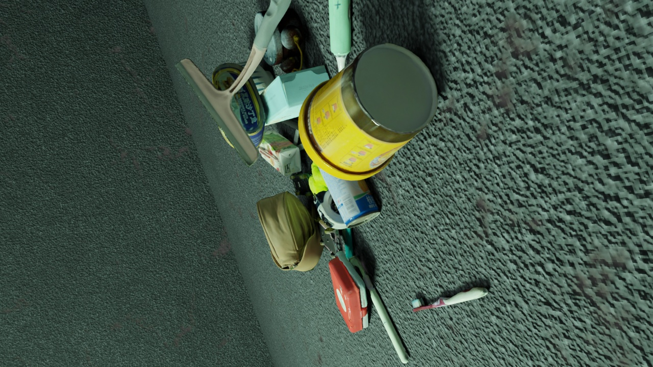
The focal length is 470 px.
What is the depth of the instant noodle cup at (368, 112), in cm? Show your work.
Edge pixels: (313, 162), (419, 58)
Actual size ≈ 15.4 cm
Apparent size = √((419 - 313)² + (162 - 58)²) = 148 px
Distance = focal length × actual size / apparent size = 470 × 15.4 / 148 = 48.9 cm
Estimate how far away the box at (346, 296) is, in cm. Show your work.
Edge pixels: (341, 251), (357, 331)
Actual size ≈ 14.4 cm
Apparent size = √((357 - 341)² + (331 - 251)²) = 82 px
Distance = focal length × actual size / apparent size = 470 × 14.4 / 82 = 82.5 cm
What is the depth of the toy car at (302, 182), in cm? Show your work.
Edge pixels: (301, 172), (301, 195)
Actual size ≈ 4.4 cm
Apparent size = 195 - 172 = 23 px
Distance = focal length × actual size / apparent size = 470 × 4.4 / 23 = 89.9 cm
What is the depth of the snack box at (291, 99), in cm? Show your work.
Edge pixels: (261, 95), (329, 78)
Actual size ≈ 11.1 cm
Apparent size = √((329 - 261)² + (95 - 78)²) = 70 px
Distance = focal length × actual size / apparent size = 470 × 11.1 / 70 = 74.5 cm
